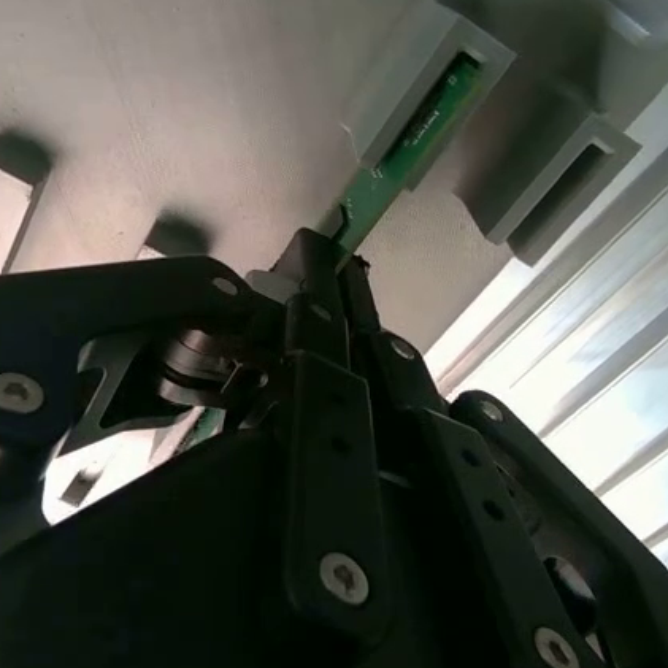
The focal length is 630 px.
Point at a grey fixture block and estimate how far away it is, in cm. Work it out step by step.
Pixel: (430, 34)
Endpoints: (359, 164), (471, 22)
Span in the image = √((471 - 359)² + (164 - 22)²) = 181 px
Physical span ≈ 3.7 cm
Distance from the camera = focal length × physical span / span in the image = 630 × 3.7 / 181 = 12.9 cm
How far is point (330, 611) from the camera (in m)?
0.061
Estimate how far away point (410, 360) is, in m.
0.129
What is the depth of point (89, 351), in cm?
9.3
